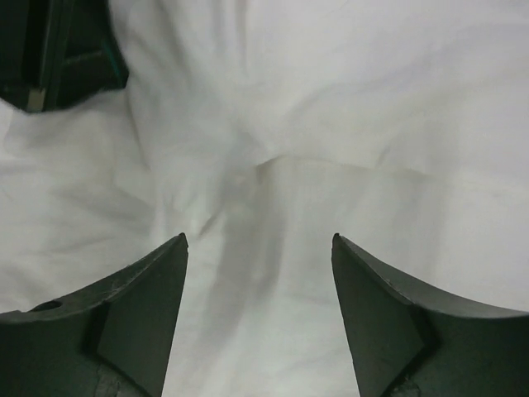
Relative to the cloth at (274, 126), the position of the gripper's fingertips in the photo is lower.
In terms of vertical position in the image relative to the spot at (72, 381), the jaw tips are further up.
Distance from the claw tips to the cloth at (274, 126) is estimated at 8.9 centimeters.
